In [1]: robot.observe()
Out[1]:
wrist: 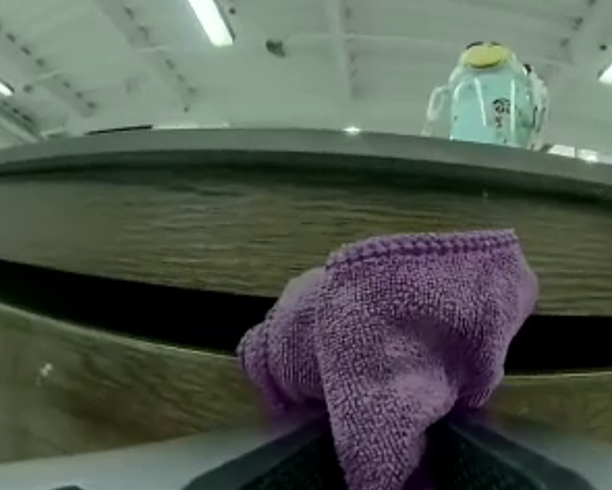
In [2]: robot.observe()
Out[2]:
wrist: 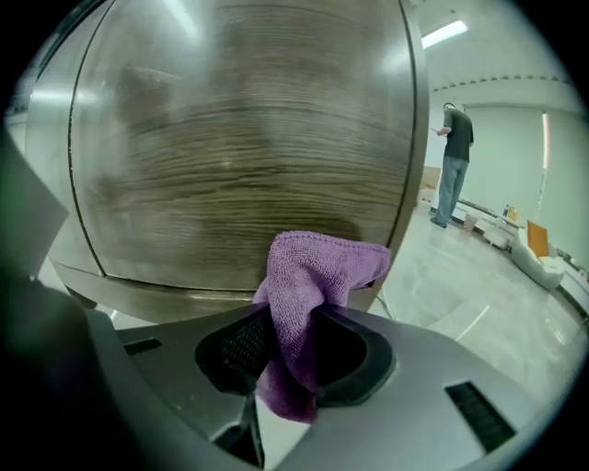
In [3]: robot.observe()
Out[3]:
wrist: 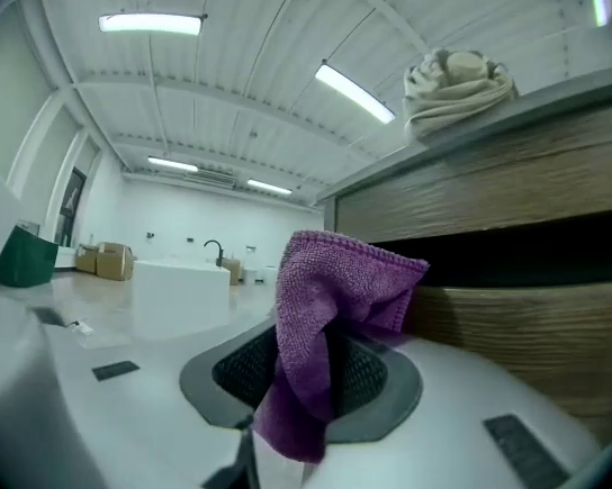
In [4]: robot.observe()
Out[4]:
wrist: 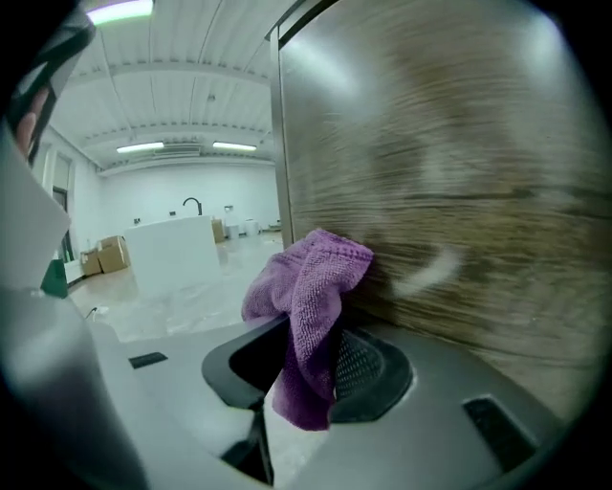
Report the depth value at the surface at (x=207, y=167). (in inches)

145.7 inches

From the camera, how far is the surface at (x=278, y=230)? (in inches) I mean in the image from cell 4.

194.1 inches

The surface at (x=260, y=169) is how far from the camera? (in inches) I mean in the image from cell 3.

145.3 inches

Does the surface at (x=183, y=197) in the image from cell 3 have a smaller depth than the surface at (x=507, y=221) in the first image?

no

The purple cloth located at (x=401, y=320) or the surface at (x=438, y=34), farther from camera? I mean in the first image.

the surface at (x=438, y=34)

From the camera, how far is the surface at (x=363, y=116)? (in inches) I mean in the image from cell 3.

85.1 inches

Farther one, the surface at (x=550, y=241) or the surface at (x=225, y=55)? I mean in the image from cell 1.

the surface at (x=225, y=55)

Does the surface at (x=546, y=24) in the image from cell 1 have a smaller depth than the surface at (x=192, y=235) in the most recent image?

no

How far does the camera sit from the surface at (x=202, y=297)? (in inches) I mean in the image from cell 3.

45.4 inches

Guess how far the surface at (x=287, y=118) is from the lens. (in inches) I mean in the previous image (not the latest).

85.9 inches

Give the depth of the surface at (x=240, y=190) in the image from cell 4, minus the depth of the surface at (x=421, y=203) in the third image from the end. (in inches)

90.9 inches

